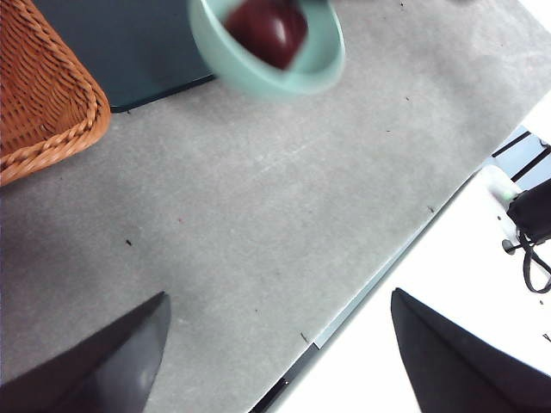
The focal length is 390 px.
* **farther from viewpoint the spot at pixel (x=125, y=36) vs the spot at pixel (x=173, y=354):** the spot at pixel (x=125, y=36)
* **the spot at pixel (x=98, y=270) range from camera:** 0.283 meters
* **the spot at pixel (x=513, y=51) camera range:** 0.689 meters
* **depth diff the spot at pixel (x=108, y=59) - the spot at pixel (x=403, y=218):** -0.062 meters
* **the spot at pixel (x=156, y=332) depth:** 0.109 meters
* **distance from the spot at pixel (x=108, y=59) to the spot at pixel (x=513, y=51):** 0.670 meters
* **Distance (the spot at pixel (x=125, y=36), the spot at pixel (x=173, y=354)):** 0.294 meters
